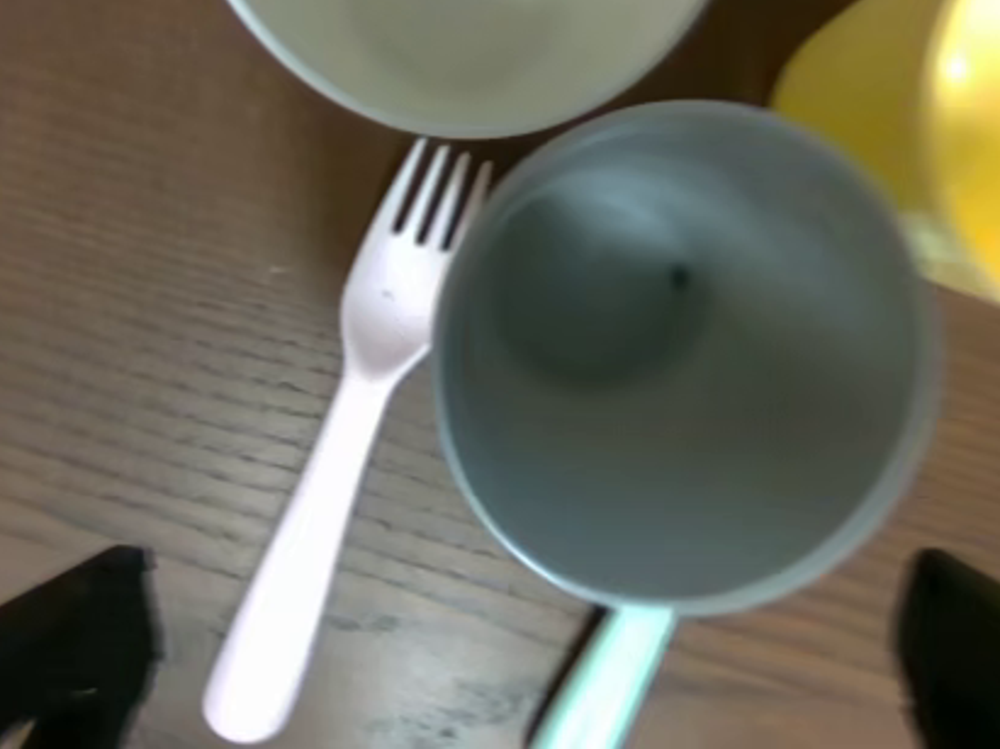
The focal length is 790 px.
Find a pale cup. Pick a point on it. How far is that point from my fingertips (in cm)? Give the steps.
Where the fingertips would meet: at (507, 593), depth: about 9.5 cm
Pale cup: at (684, 356), depth: about 19.9 cm
Forward = object depth - fingertip depth = 19.9 - 9.5 = 10.4 cm
Right of the fingertips: about 4.3 cm
Down from the fingertips: about -2.3 cm
Distance = sqrt(forward^2 + right^2 + down^2) = sqrt(10.4^2 + 4.3^2 + (-2.3)^2) = 11.5 cm
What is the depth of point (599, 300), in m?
0.199
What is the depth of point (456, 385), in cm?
11.9
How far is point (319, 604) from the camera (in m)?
0.205
